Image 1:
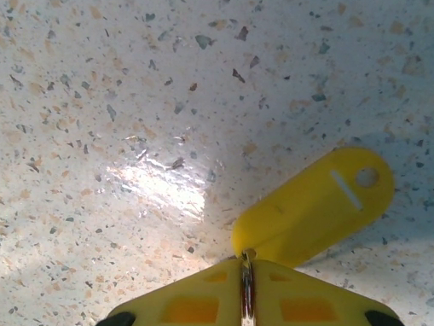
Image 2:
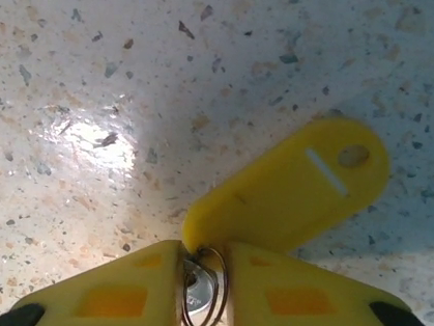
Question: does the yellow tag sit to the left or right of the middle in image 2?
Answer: right

